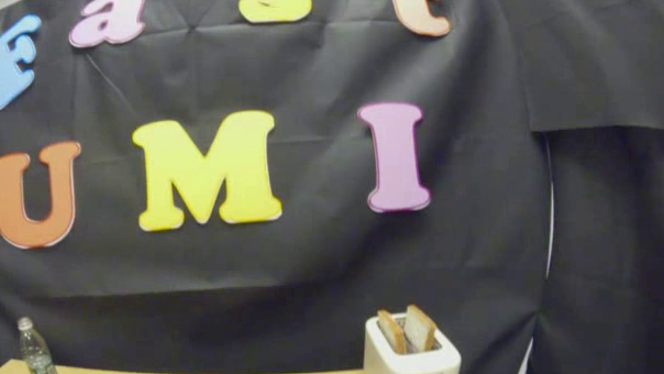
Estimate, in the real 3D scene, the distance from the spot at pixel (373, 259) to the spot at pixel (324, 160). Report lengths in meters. 0.297 m
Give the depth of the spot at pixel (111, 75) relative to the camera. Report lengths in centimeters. 78.5 cm
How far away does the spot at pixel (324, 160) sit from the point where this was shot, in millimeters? 868 mm
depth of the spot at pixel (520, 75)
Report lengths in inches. 38.9 in
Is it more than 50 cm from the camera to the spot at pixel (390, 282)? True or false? true
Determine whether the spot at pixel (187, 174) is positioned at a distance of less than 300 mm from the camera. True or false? false
